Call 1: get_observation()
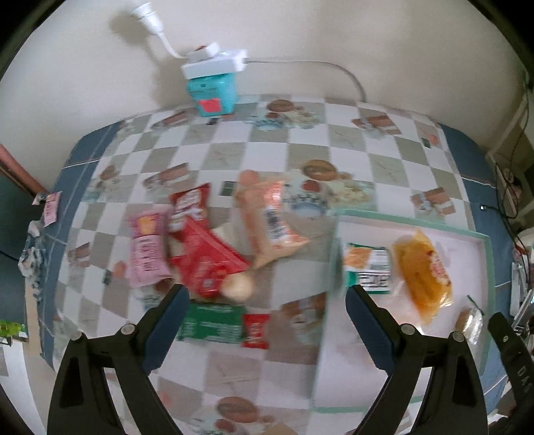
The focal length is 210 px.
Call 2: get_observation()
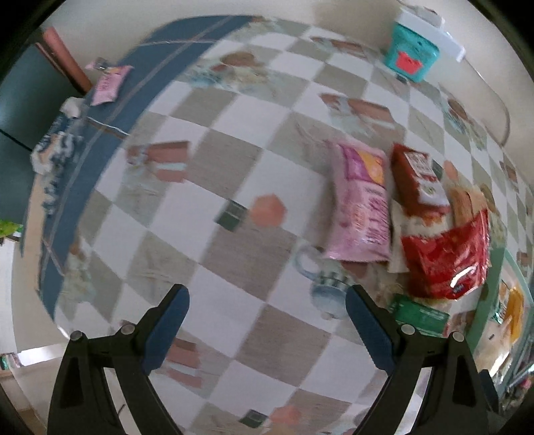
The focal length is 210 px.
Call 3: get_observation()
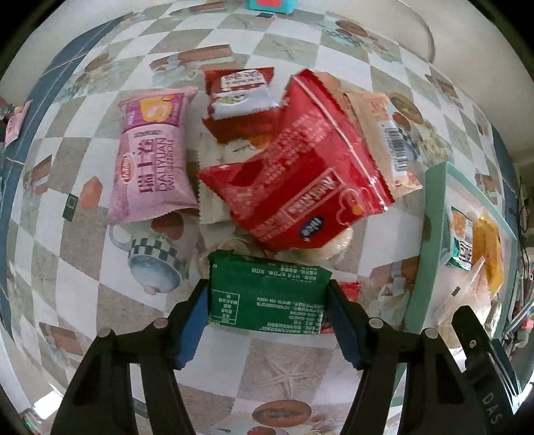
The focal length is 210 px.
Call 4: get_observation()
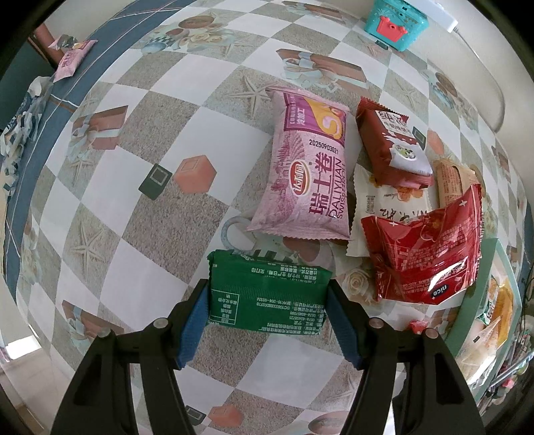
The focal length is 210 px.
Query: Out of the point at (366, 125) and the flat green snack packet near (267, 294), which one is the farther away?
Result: That's the point at (366, 125).
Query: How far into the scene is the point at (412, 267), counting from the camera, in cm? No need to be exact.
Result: Its depth is about 9 cm.
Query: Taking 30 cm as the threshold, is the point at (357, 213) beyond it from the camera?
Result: no
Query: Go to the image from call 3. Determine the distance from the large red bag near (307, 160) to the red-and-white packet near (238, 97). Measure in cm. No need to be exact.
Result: Best guess: 7 cm.
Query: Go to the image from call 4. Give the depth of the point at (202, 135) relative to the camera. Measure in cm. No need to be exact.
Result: Roughly 14 cm from the viewpoint.
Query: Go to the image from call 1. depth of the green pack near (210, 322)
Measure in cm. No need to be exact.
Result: I'd estimate 19 cm.
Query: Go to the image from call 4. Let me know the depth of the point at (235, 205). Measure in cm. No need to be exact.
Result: The camera is 14 cm from the point at (235, 205).
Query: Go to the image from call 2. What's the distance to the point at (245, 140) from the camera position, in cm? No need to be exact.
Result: Its depth is about 19 cm.
